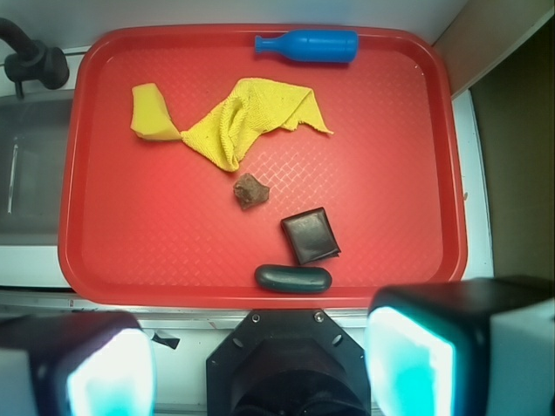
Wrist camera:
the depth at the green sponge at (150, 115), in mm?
325
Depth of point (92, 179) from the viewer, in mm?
326
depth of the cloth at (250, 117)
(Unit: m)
0.336
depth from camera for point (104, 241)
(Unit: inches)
12.5
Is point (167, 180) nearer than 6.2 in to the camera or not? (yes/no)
no
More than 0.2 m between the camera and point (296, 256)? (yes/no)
yes
